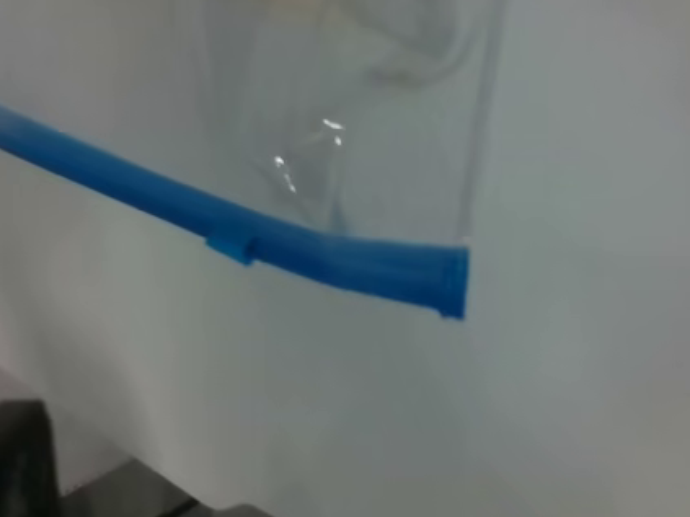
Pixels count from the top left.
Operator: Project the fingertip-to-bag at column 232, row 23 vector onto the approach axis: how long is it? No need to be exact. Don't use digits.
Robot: Two hundred sixty-two millimetres
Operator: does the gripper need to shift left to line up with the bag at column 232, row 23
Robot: Yes
